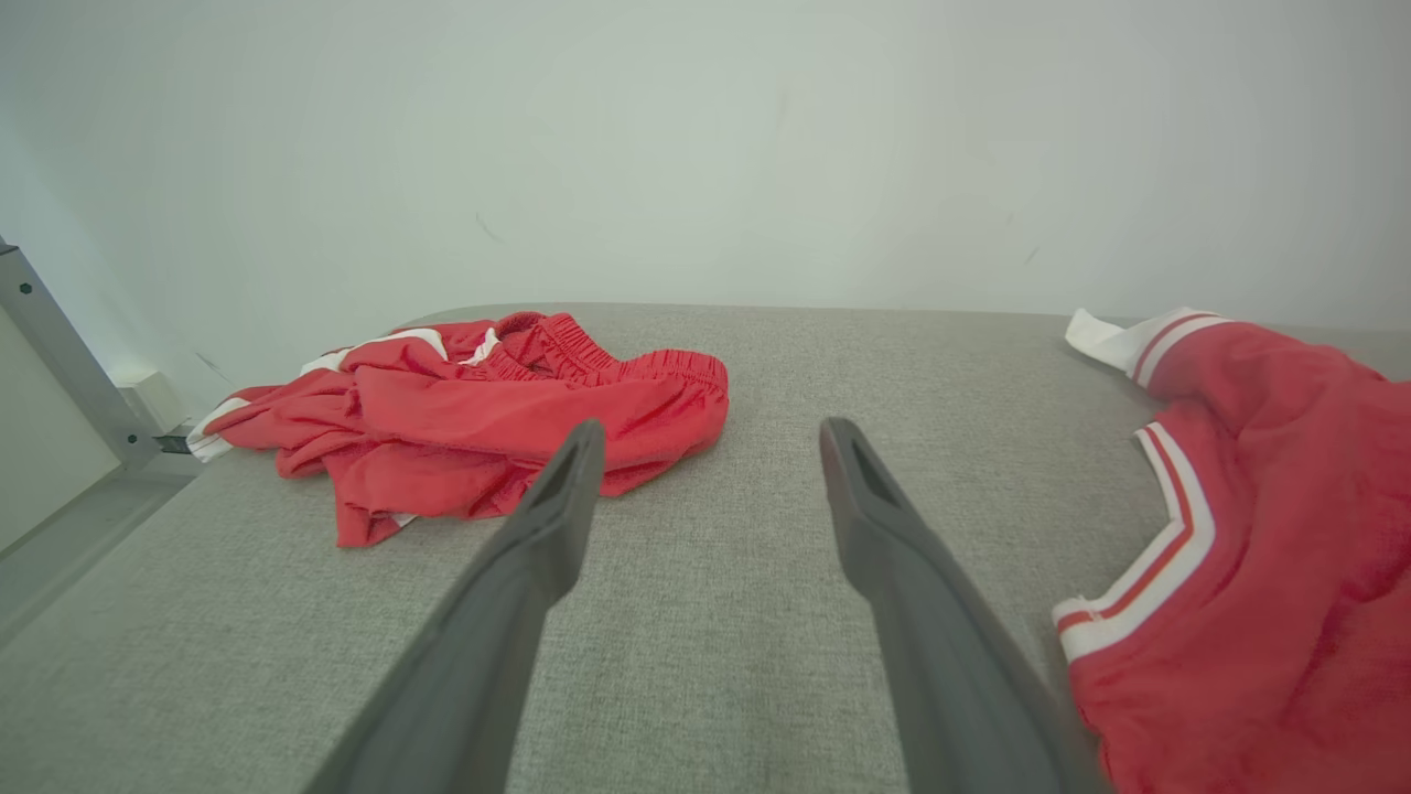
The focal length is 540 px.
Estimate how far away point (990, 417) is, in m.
0.28
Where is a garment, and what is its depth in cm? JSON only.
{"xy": [433, 411], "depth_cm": 25.1}
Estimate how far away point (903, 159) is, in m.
0.52
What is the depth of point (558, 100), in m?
0.52
